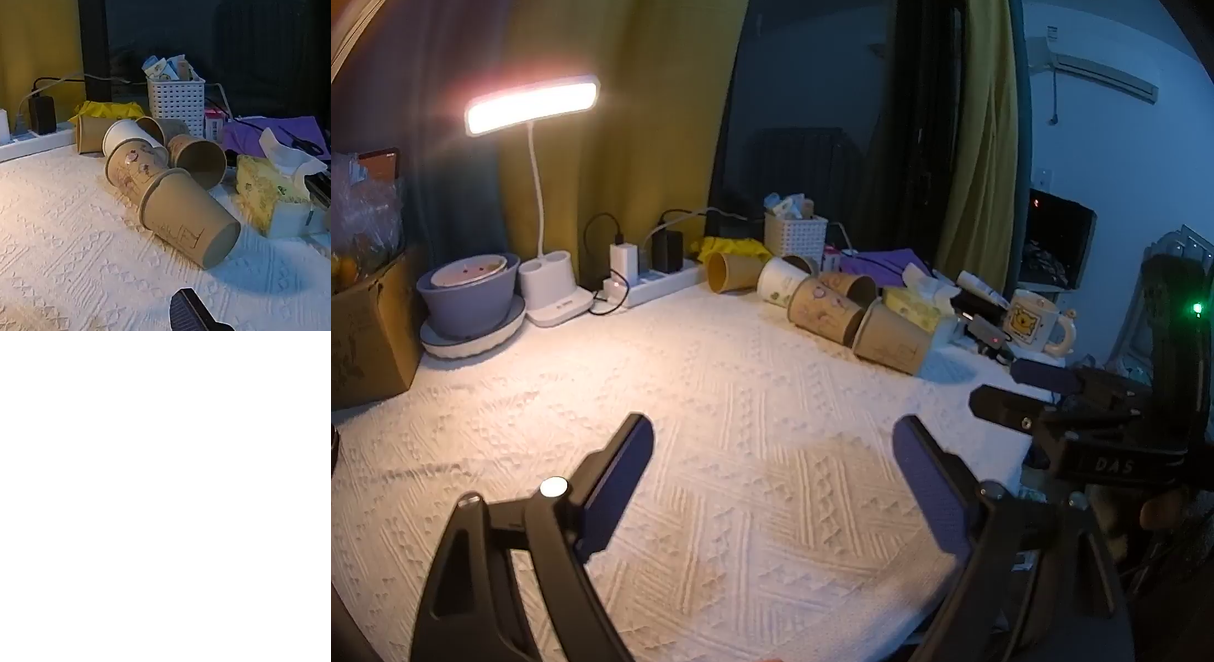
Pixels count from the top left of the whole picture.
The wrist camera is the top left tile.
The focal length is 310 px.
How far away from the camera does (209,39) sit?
781 millimetres

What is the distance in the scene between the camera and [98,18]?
1.951 feet

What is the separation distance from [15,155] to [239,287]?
0.43 metres

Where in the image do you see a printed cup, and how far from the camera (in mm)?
(135, 170), 359 mm

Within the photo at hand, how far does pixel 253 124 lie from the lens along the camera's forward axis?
57.2 centimetres

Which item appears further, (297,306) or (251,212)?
(251,212)

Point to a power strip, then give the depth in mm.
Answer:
(32, 142), 526 mm

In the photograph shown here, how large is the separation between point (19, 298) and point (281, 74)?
3.274 ft

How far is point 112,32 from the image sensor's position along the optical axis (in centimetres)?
63.9

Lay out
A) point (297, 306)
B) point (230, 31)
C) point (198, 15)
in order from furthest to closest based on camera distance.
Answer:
point (230, 31), point (198, 15), point (297, 306)

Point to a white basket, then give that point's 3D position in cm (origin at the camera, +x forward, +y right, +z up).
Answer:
(176, 103), at (56.7, 2.3, 11.1)

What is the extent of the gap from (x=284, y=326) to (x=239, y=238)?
11.9 cm

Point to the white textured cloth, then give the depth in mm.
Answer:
(52, 281), 256 mm

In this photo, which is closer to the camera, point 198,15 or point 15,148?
point 15,148

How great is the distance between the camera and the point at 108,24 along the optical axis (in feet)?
2.06

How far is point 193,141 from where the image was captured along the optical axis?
0.40 m

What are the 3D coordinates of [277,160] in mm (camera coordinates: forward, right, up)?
(377, 142, 9)

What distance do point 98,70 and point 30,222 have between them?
0.39 meters

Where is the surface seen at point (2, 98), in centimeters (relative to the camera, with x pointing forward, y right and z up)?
(53.9, -30.5, 14.0)

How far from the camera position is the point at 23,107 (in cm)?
54.7

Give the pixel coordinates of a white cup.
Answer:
(122,135)

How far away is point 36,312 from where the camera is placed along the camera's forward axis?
221mm
